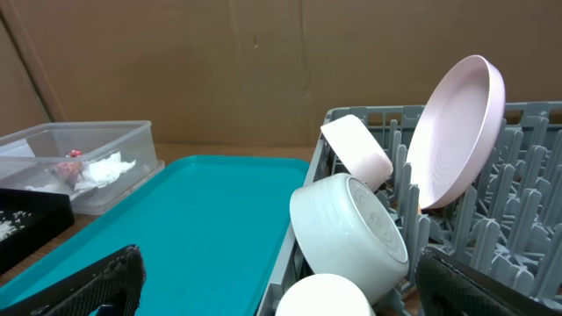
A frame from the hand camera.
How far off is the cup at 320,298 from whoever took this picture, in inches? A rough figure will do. Estimated at 6 in.
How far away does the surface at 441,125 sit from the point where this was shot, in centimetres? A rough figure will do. I'd estimate 38 cm.
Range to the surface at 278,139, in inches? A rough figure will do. The surface at 278,139 sits about 26 in away.
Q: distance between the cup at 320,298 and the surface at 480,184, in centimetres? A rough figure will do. That's roughly 33 cm.
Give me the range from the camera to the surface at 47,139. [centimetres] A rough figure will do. 67 cm.
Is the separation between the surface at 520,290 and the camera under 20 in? yes
